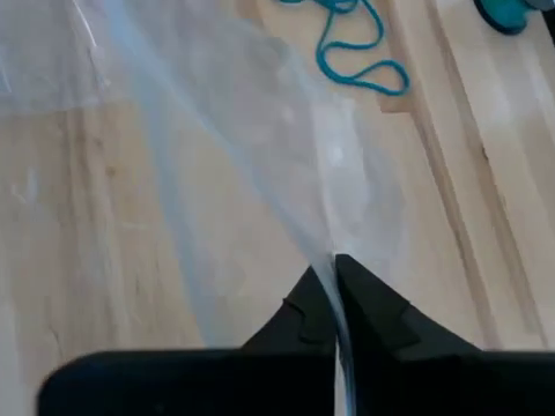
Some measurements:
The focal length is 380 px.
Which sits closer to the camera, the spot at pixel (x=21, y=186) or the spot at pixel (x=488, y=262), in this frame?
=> the spot at pixel (x=21, y=186)
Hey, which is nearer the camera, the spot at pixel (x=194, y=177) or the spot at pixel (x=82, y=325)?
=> the spot at pixel (x=82, y=325)
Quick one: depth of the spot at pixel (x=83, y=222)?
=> 7.3 in
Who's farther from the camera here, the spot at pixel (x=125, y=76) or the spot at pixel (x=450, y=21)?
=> the spot at pixel (x=450, y=21)
